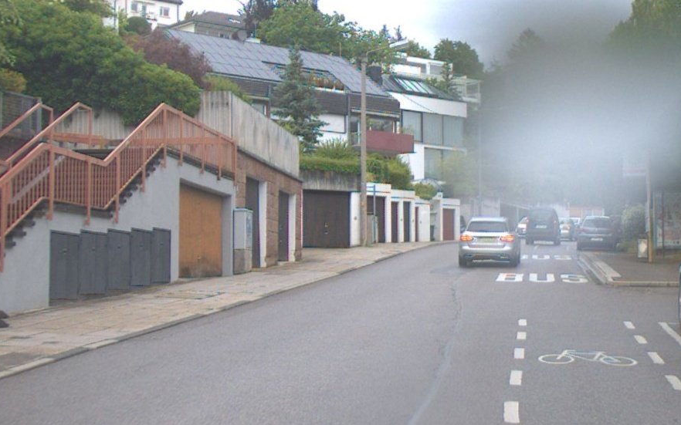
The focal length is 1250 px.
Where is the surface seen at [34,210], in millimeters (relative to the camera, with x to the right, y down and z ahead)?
(-4634, -29, 19469)

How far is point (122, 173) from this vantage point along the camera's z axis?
23213 mm

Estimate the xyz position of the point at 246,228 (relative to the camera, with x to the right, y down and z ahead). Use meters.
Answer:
(-2.34, 0.39, 31.80)

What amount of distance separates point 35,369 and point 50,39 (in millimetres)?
20105

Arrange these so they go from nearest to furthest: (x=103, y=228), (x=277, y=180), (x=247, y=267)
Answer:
(x=103, y=228) → (x=247, y=267) → (x=277, y=180)

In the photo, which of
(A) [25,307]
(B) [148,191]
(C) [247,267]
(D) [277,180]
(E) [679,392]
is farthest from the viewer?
(D) [277,180]

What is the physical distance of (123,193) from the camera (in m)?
23.5

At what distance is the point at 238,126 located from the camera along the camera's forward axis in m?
32.5

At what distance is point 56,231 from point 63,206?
3.21m

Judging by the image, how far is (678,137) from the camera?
31129mm

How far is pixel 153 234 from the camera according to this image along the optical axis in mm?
26550

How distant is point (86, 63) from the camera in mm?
32011

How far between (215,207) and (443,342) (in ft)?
55.3

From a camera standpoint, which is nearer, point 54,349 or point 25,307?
point 54,349

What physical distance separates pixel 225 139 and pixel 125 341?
15621mm

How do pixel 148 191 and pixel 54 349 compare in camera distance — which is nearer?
pixel 54 349

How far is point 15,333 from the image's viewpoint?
16.2m

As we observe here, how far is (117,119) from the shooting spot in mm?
32621

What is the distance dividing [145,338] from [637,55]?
26.0 metres

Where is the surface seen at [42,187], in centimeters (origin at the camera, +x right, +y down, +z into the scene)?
(-458, -37, 1978)

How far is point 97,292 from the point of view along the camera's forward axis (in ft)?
72.2

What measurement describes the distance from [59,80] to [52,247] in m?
13.3
